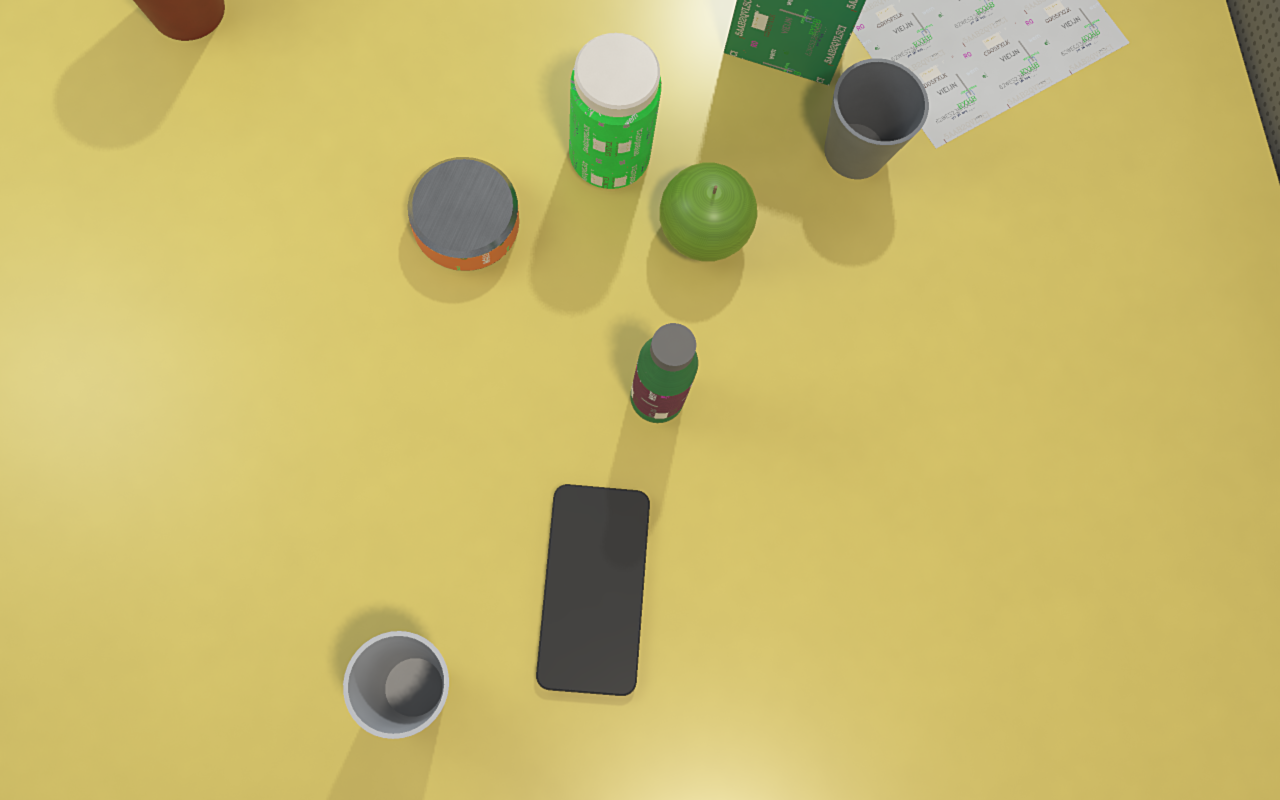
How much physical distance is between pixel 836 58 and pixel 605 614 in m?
0.481

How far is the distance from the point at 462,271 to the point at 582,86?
0.183 metres

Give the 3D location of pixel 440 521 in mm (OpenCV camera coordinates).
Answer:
(-149, 90, 859)

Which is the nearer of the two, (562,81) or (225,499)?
(225,499)

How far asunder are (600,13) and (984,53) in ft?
1.091

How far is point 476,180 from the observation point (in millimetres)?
895

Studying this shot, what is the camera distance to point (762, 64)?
0.977 metres

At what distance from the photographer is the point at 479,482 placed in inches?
34.21

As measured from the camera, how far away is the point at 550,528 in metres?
0.857

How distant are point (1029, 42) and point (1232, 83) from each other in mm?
182

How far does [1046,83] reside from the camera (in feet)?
3.257

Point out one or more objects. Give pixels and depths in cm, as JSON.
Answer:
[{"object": "can", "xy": [464, 213], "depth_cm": 88.7}, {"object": "phone", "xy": [593, 590], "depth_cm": 84.6}]

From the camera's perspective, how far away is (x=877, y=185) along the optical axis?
0.957 m

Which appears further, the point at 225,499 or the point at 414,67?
the point at 414,67

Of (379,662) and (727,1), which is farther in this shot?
(727,1)

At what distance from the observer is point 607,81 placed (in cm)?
81.7

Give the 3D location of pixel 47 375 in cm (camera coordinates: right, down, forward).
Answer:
(-44.6, -1.8, 86.8)

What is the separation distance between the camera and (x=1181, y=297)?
94.9 centimetres
